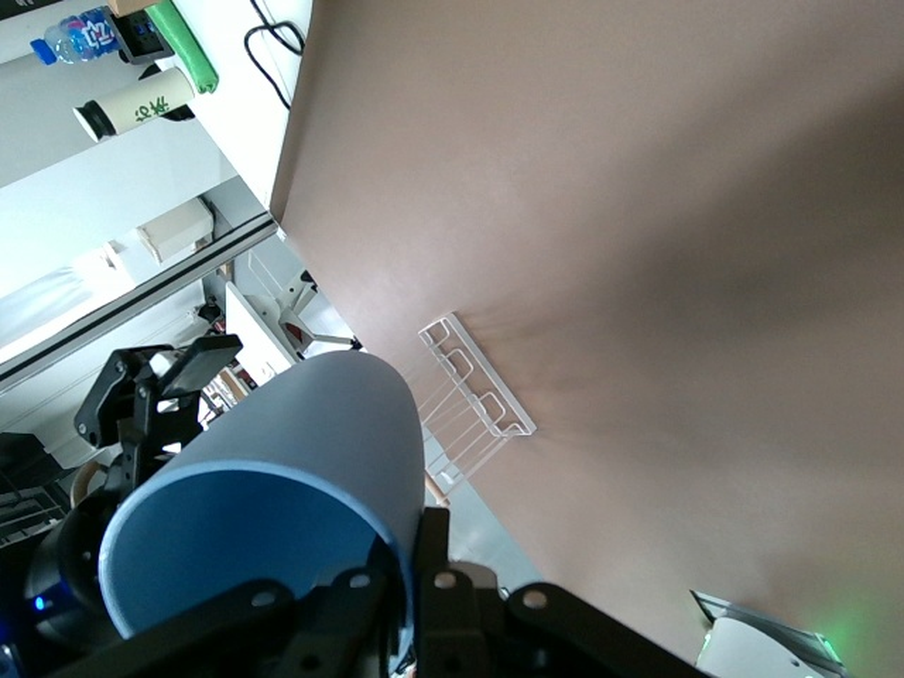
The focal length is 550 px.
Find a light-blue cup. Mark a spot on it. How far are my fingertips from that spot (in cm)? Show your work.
Where the fingertips would meet: pixel (419, 540), depth ~ 16.4 cm
Light-blue cup: pixel (280, 495), depth ~ 20.3 cm
Ahead = object depth - fingertip depth = 20.3 - 16.4 = 3.9 cm
Right of the fingertips ~ -5.4 cm
Down from the fingertips ~ -0.2 cm
Distance = sqrt(ahead**2 + right**2 + down**2) = sqrt(3.9**2 + (-5.4)**2 + (-0.2)**2) = 6.7 cm
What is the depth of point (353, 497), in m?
0.120
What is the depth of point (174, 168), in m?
2.742
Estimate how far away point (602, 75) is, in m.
0.405
